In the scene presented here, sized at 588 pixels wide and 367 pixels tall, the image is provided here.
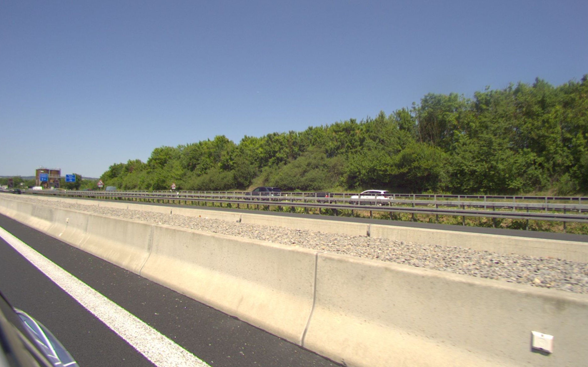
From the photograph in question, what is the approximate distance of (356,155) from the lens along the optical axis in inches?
1748

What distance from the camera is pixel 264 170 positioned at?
6086 cm

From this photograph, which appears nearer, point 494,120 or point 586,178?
point 586,178

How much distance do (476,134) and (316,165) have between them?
902 inches

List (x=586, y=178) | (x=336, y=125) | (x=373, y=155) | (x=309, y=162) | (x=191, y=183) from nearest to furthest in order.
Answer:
1. (x=586, y=178)
2. (x=373, y=155)
3. (x=309, y=162)
4. (x=336, y=125)
5. (x=191, y=183)

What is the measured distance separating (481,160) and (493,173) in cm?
263

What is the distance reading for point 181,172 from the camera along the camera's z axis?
253 feet

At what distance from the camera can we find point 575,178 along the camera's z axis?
97.5 feet

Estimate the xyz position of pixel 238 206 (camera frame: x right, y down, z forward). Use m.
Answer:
(-5.55, 2.22, 31.26)

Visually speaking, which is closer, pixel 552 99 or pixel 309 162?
pixel 552 99

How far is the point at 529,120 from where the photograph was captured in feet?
108

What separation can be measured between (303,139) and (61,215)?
165 ft

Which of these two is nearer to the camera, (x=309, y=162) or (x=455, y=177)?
(x=455, y=177)

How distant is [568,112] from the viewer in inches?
1201

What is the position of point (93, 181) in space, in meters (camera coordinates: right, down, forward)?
(-38.52, -0.40, 59.68)

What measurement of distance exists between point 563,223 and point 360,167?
2882 cm

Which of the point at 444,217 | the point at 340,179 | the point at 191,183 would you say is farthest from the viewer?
the point at 191,183

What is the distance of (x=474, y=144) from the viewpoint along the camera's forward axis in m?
34.4

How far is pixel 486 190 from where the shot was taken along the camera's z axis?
34024 mm

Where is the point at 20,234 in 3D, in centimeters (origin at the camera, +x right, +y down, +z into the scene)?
(-854, 156, 969)

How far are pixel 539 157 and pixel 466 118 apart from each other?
8498mm

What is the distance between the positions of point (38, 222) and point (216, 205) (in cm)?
2270

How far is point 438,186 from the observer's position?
3665cm
